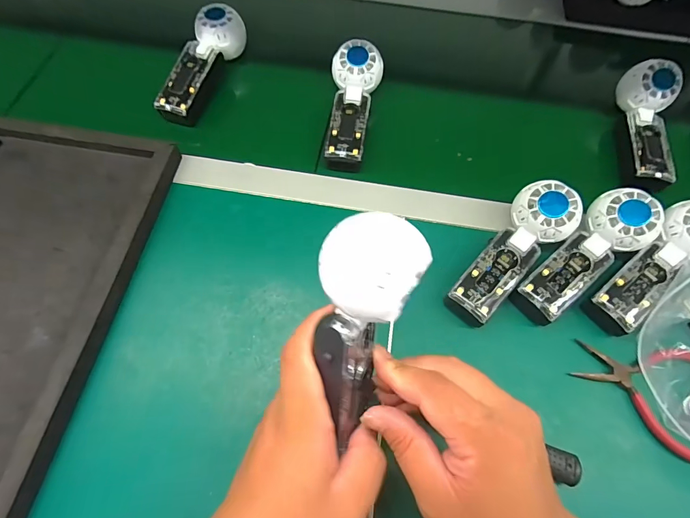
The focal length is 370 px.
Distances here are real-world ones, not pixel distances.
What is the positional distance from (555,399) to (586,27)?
0.60 meters

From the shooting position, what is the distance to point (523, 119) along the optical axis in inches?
21.54

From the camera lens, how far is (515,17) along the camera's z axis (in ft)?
2.12

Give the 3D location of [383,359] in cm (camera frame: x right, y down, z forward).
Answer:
(2.5, 6.5, 23.9)

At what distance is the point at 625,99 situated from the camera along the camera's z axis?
1.565 ft

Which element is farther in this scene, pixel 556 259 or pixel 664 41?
pixel 664 41

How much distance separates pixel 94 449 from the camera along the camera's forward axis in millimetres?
317

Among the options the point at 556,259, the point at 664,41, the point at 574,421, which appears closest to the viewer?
the point at 574,421

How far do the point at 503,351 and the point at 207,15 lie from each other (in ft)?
1.74

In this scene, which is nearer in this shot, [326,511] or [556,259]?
[326,511]

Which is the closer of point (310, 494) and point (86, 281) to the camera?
point (310, 494)

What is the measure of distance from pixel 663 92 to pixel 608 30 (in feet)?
0.73

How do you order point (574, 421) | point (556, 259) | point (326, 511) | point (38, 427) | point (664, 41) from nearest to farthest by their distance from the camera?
point (326, 511) → point (38, 427) → point (574, 421) → point (556, 259) → point (664, 41)

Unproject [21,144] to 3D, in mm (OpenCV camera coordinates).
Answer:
(-370, -131, 425)

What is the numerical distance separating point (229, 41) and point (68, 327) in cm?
39.2

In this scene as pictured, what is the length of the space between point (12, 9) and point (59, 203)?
0.56m

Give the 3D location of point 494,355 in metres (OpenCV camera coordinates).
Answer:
(0.144, 0.093, 0.358)

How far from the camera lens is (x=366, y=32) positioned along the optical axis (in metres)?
0.68

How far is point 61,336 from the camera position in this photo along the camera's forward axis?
331 mm

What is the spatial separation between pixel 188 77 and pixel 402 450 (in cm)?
47.3

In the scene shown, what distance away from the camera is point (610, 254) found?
0.38 meters

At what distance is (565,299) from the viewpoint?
354mm

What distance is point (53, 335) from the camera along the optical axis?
0.34m
